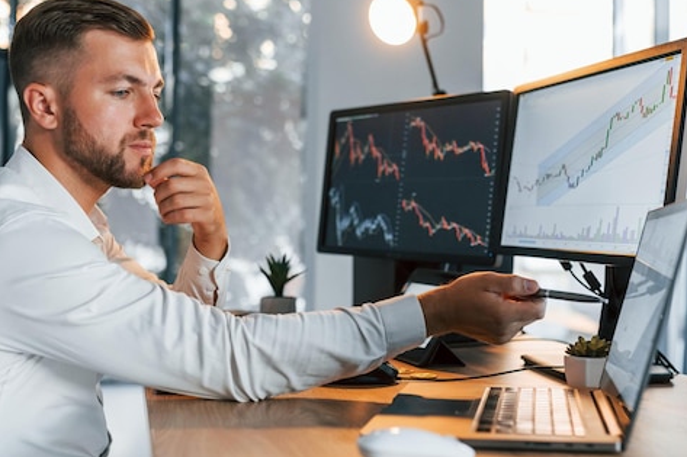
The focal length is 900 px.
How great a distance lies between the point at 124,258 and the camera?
1.86 metres

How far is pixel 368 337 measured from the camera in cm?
118

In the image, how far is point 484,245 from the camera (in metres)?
1.68

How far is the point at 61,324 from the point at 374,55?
270cm

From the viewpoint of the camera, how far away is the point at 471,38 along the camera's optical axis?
12.1 feet

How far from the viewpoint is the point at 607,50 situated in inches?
186

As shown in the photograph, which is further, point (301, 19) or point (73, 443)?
point (301, 19)

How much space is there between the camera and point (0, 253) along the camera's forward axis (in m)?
1.12

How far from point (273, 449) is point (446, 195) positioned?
924mm

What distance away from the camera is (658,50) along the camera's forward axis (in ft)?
4.36

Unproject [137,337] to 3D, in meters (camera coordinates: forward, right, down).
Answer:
(1.07, -0.25, 0.13)

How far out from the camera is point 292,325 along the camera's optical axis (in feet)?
3.76

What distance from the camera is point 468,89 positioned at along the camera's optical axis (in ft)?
12.1

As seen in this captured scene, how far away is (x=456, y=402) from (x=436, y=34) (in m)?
2.53

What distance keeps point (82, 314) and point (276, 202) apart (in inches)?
157

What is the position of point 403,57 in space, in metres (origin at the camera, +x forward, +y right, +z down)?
(3.61, 0.24, -0.69)

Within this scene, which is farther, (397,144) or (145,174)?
(397,144)

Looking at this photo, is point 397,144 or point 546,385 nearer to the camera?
point 546,385

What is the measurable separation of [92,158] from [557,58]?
3692 mm

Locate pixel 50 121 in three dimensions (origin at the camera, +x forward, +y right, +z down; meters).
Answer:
(1.42, -0.47, -0.17)

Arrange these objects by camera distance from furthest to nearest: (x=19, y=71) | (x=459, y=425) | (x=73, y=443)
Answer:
(x=19, y=71) > (x=73, y=443) > (x=459, y=425)

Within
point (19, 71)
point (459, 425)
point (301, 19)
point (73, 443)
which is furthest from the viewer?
point (301, 19)

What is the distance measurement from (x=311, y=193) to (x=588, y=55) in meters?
1.92
